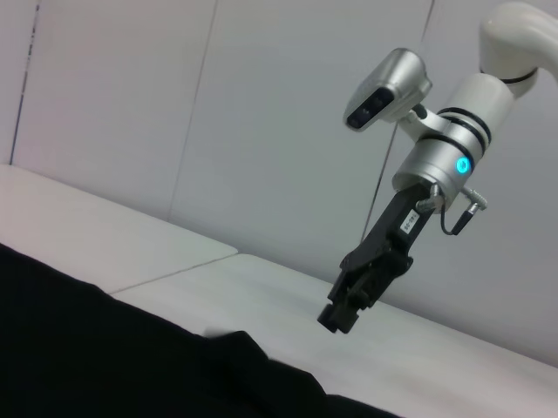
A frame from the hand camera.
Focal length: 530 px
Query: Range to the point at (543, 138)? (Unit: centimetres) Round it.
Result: 81
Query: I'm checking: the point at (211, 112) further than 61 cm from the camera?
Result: Yes.
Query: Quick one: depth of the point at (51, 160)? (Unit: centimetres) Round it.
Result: 110
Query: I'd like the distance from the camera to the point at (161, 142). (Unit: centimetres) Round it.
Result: 102
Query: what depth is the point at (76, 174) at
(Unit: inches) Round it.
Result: 43
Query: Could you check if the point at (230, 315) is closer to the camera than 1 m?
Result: Yes.
